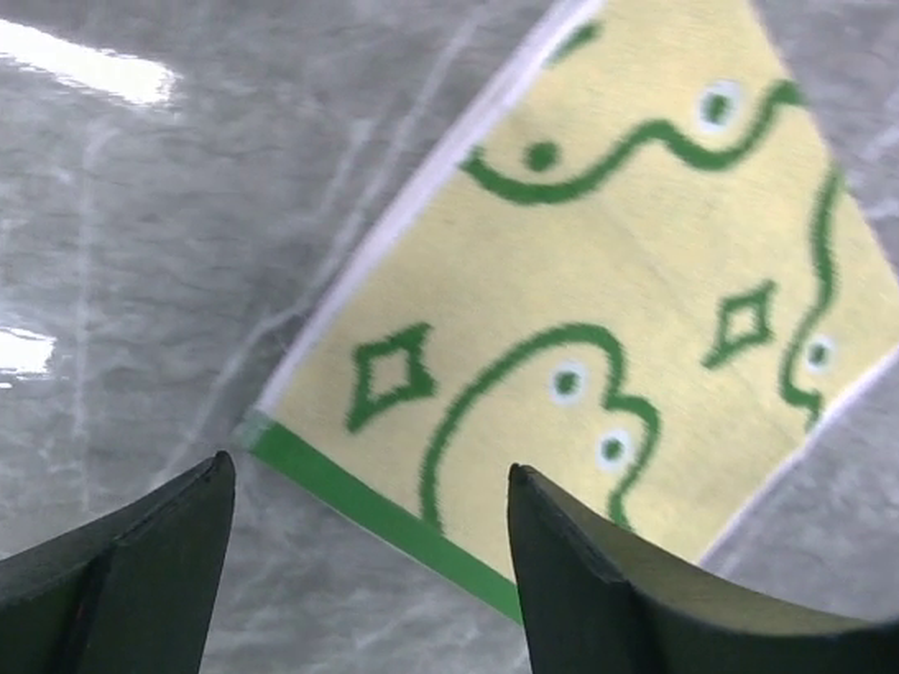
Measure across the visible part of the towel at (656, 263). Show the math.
True size ≈ 25.6 cm
Edges: (414, 556), (800, 92)
Size in pixels = sqrt((800 - 414)^2 + (556 - 92)^2) = 604 px
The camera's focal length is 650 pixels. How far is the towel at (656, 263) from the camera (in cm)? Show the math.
Depth = focal length * true size / size in pixels = 650 * 25.6 / 604 = 27.5 cm
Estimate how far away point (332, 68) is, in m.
0.205
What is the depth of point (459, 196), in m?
0.232
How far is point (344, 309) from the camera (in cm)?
23.1
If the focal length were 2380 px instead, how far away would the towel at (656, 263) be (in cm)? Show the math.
Depth = focal length * true size / size in pixels = 2380 * 25.6 / 604 = 100.9 cm
